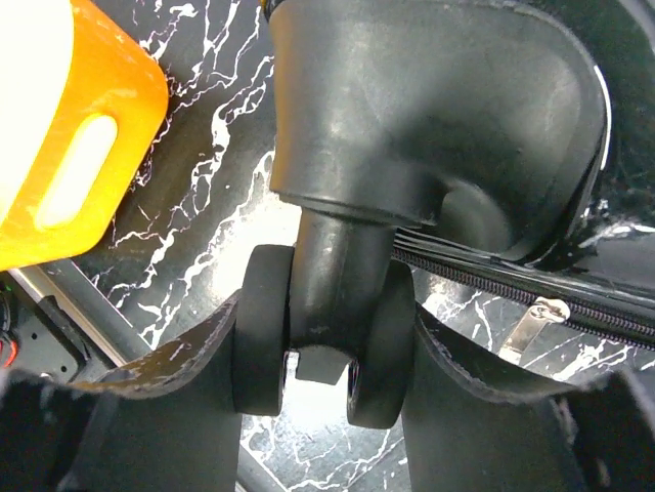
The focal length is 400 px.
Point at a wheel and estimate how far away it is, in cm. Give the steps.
Position in the image: (260, 345)
Edge pixels: (235, 327), (287, 332)
Span in pixels = √((287 − 235)² + (332 − 327)²) = 52 px
True span ≈ 1.3 cm
Distance from the camera = focal length × true span ÷ span in pixels = 400 × 1.3 ÷ 52 = 10.0 cm
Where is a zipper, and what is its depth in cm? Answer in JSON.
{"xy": [587, 318], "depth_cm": 16.7}
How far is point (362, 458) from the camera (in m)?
0.063
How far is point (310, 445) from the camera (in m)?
0.317
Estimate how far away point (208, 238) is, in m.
0.327
